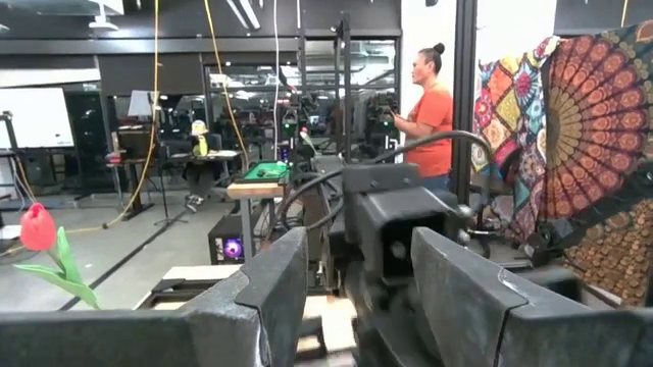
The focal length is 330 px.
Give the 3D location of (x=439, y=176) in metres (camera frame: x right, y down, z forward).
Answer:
(0.714, -0.064, 2.155)

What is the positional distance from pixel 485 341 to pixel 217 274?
3.043 ft

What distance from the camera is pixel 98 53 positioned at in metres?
4.508

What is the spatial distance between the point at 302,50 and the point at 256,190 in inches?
137.81

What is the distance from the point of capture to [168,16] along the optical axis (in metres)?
4.593

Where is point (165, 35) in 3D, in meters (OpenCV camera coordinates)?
(-2.320, -2.144, 4.628)

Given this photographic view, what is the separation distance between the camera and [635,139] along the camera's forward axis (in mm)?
1948

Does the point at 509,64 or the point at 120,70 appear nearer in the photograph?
the point at 509,64

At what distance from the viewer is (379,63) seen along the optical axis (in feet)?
17.274

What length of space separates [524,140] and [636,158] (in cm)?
93.5

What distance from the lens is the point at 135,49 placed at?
4.593 m

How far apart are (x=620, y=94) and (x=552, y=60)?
629 mm

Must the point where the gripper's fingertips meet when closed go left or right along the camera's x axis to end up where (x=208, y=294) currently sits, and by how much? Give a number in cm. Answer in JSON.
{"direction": "left", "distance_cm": 3.4}

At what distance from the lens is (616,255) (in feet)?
6.920

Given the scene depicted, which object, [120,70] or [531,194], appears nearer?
[531,194]

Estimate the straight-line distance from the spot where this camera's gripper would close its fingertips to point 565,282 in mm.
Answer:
156

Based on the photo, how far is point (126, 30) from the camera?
453.5 cm

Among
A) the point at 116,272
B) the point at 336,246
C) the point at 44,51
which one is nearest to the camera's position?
the point at 336,246

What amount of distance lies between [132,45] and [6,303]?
360.9cm

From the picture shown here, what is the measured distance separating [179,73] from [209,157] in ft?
5.147

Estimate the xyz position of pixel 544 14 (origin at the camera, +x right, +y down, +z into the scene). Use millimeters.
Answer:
(2186, -1754, 3329)

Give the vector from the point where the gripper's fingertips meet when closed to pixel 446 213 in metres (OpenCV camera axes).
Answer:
(0.057, -0.003, 0.081)

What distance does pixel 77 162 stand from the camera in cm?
456.1

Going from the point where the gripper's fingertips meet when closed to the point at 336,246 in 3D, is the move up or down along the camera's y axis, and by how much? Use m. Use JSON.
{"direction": "down", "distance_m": 0.031}

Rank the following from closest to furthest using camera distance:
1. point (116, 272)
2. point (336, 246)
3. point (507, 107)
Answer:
point (336, 246), point (116, 272), point (507, 107)

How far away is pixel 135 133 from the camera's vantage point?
408.2 centimetres
